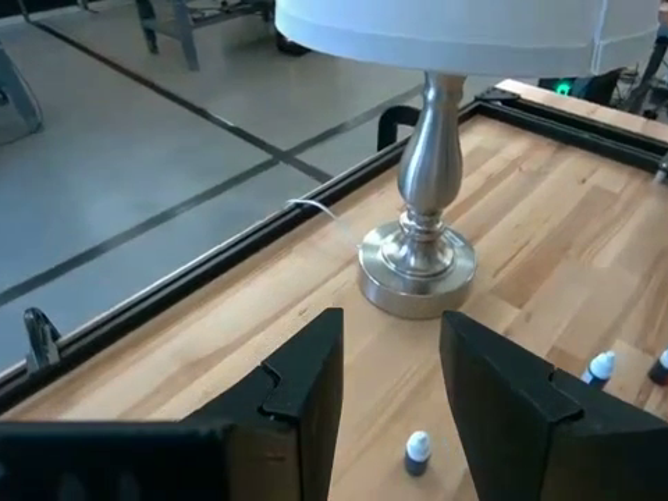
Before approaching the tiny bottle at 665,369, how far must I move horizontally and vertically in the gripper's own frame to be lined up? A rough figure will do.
Move the gripper 10 inches to the right and 7 inches down.
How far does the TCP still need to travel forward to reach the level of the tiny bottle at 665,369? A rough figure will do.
10 inches or so.
